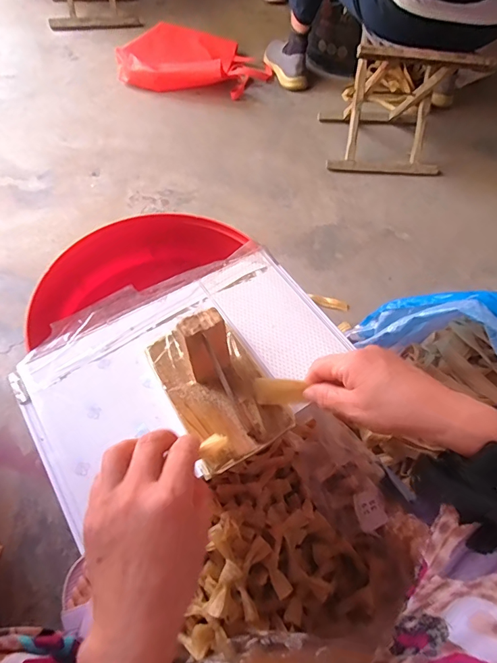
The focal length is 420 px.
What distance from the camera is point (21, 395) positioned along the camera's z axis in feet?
1.316

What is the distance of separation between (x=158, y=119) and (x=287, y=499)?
44.55 inches

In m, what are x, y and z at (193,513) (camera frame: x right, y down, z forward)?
(-0.036, 0.119, 0.273)

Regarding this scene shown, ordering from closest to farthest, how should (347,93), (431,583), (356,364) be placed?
(356,364) < (431,583) < (347,93)

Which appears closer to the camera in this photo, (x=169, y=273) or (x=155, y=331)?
(x=155, y=331)

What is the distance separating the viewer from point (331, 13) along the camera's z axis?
51.55 inches

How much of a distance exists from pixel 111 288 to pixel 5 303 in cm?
41.6

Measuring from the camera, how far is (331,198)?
3.597ft

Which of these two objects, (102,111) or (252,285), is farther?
(102,111)

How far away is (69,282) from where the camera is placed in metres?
0.516

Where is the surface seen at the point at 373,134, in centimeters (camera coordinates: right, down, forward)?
(37.1, -58.4, 123.4)

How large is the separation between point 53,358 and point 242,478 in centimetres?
31.6

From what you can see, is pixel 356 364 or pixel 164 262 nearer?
pixel 356 364

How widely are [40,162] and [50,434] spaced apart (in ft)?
3.198

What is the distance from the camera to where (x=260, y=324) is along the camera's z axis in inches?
17.80

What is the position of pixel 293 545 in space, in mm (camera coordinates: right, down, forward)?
(58, 275, 533)

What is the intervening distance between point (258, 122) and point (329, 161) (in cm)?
27.2

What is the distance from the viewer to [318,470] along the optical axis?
595 millimetres

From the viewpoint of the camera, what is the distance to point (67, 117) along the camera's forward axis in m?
1.196

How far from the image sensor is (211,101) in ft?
4.295

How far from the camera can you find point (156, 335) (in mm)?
439

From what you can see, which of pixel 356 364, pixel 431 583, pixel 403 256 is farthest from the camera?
pixel 403 256

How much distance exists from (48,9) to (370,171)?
133.2 centimetres
